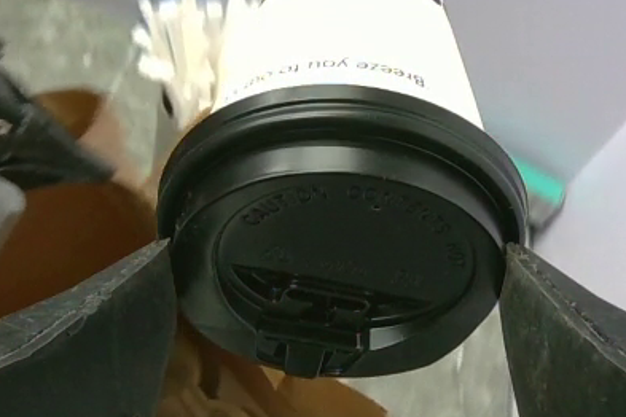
Side to side, the width of the black lid is about 8.3 centimeters.
The black lid sits 13.1 centimeters from the camera.
